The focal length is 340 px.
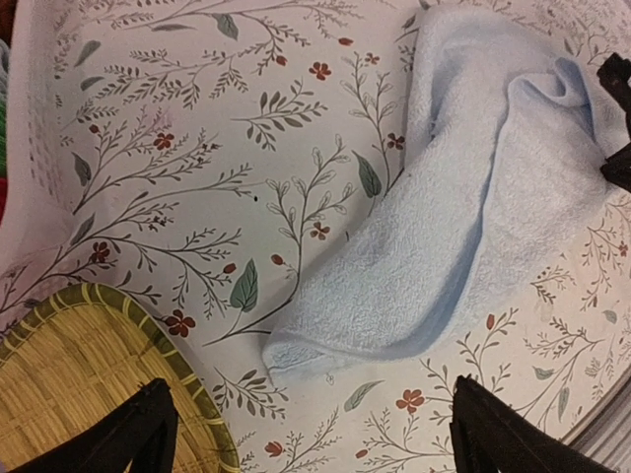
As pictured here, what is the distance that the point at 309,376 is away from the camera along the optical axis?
0.663 ft

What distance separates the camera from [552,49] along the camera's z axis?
0.278 m

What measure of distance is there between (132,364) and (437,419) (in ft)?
0.689

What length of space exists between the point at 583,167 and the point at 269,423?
0.356 meters

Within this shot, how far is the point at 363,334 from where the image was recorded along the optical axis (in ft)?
0.687

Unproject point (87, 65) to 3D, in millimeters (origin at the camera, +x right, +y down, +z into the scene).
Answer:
(-194, -143, 221)

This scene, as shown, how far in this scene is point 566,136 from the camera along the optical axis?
0.842ft

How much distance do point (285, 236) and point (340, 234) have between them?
3.6 cm

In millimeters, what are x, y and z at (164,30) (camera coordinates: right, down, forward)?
(-126, -172, 232)

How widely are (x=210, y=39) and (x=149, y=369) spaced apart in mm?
247

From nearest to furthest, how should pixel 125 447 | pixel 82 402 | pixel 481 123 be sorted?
1. pixel 125 447
2. pixel 82 402
3. pixel 481 123

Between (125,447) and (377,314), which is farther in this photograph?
(377,314)

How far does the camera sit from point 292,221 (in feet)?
0.712

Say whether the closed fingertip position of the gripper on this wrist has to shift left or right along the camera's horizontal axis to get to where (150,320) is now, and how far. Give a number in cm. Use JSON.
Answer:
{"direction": "left", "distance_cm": 8.9}

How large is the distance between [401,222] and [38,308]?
245 millimetres

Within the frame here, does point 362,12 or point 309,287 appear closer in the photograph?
point 309,287

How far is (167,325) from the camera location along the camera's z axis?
19.8cm

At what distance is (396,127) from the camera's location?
236 mm

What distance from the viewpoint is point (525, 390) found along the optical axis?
0.213 m

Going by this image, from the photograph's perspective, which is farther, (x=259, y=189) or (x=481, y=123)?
(x=481, y=123)

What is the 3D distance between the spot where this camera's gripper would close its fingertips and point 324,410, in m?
0.124

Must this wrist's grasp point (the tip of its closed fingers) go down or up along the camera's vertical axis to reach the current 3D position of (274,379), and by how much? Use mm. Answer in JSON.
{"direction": "down", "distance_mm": 43}

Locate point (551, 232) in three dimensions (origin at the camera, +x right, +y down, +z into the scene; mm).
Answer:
(204, 0, 237)

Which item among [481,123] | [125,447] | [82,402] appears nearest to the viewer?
[125,447]

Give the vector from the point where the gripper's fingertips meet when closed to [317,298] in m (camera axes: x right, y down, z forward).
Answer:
(0.003, -0.010, 0.117)

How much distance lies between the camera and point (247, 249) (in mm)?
211

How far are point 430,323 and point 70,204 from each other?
270mm
